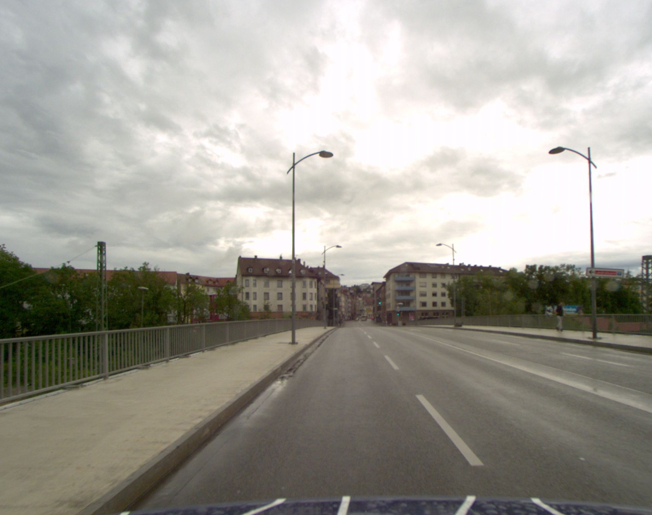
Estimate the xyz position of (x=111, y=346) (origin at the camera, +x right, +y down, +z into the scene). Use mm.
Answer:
(-4380, 1842, 7656)

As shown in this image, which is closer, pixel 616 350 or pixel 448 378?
pixel 448 378

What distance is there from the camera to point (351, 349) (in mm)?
15166

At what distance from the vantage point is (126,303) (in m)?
72.8

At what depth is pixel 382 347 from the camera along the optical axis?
15400 mm

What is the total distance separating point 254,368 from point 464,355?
22.7 ft

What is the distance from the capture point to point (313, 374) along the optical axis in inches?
378

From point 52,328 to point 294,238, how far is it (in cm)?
6179

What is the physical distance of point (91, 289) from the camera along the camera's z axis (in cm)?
7307

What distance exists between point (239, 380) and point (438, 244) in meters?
33.3

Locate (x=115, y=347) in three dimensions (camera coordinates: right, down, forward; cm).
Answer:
(-438, 190, 780)

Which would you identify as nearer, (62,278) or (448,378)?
(448,378)

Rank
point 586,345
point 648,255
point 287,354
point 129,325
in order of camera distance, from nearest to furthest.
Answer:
point 287,354, point 586,345, point 648,255, point 129,325

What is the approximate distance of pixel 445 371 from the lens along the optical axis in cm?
892

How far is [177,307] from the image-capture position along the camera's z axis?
243 feet

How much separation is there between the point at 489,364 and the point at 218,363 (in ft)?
25.8

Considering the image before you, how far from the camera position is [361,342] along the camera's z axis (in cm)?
1832

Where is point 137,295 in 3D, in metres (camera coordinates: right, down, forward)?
(-31.36, 6.59, 63.64)

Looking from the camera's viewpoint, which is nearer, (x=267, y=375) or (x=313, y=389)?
(x=313, y=389)

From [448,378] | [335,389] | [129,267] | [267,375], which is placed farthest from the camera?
[129,267]

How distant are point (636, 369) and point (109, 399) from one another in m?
12.2

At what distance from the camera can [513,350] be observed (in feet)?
44.2

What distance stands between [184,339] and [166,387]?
3.66 meters
